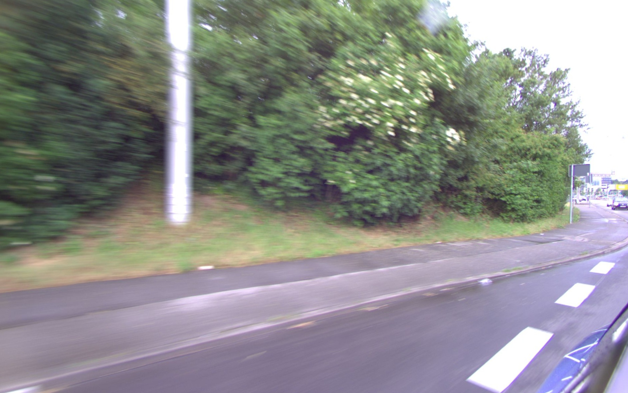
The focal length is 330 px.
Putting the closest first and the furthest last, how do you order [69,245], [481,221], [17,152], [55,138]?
[17,152]
[55,138]
[69,245]
[481,221]

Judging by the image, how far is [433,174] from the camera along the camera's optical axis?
8838mm

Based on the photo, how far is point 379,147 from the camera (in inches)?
338

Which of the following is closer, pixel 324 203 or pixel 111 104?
pixel 111 104

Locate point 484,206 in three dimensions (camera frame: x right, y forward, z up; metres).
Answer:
(6.87, 13.39, -0.39)

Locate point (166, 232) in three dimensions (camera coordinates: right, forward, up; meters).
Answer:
(-2.95, 6.55, -0.69)

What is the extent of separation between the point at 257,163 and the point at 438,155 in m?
4.65

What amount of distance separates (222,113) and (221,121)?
1.26 meters

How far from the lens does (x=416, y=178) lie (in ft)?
29.4

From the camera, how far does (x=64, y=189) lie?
5877 millimetres

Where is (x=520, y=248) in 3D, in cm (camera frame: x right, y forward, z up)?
(529, 855, -128)

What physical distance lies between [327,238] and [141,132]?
15.4 ft

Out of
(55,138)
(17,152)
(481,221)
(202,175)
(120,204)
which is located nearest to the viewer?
(17,152)

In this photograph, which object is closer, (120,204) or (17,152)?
(17,152)

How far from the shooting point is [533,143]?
1336cm

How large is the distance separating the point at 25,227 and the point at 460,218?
1194 cm

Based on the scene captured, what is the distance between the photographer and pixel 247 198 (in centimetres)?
837

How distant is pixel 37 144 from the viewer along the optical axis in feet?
16.5

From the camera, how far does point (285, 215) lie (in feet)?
27.4

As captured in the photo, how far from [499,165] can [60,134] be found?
14.3 m

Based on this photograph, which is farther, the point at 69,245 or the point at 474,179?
the point at 474,179

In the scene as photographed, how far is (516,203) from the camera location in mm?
12838

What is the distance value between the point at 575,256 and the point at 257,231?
297 inches
